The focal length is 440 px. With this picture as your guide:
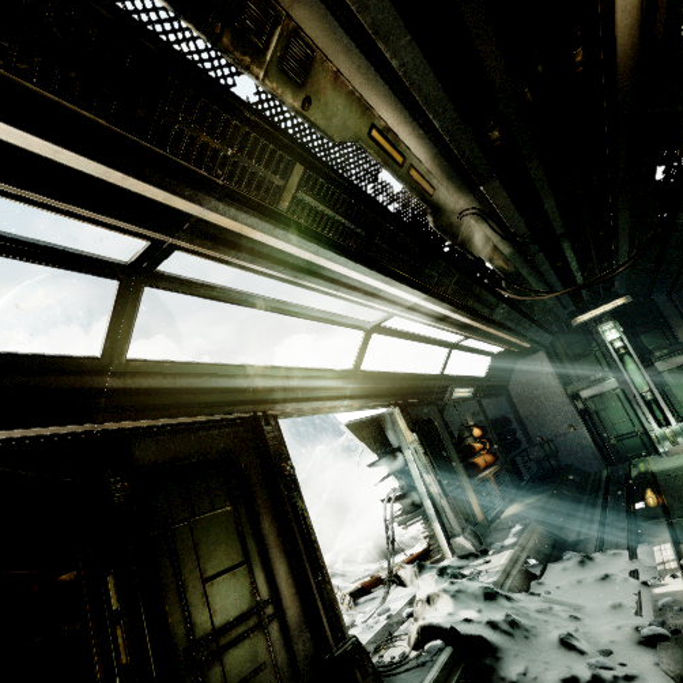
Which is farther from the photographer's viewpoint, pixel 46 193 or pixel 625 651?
pixel 625 651

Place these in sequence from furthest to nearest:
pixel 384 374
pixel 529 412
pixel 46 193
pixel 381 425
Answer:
1. pixel 529 412
2. pixel 381 425
3. pixel 384 374
4. pixel 46 193

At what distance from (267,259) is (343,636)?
357 cm

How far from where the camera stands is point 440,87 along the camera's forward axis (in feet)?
12.4

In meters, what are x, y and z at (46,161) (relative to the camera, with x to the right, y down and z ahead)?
(-1.41, -0.86, 2.04)

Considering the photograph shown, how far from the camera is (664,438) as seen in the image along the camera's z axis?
40.5 ft

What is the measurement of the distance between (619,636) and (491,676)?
1.30 meters

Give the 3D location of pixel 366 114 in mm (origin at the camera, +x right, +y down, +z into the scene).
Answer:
(185, -1702, 3340)

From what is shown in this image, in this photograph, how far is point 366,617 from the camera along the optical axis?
5.89 metres

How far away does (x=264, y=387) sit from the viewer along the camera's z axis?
468cm

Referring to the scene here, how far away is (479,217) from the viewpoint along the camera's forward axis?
5669 mm

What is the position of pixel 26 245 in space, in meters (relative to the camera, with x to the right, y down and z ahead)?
(-1.84, -0.56, 2.47)

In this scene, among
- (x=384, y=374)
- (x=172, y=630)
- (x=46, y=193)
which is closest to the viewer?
(x=46, y=193)

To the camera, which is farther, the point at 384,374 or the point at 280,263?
the point at 384,374

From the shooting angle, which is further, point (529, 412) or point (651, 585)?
point (529, 412)

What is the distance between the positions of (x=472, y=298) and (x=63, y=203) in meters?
5.98

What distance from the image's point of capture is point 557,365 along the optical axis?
14.6 metres

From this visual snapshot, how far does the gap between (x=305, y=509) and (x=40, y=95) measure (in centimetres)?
393

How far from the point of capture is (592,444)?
13864 mm

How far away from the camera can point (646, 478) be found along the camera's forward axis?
33.9ft

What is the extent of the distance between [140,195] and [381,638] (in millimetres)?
5188

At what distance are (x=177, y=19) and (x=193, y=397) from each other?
2.80m

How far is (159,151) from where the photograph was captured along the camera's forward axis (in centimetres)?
228
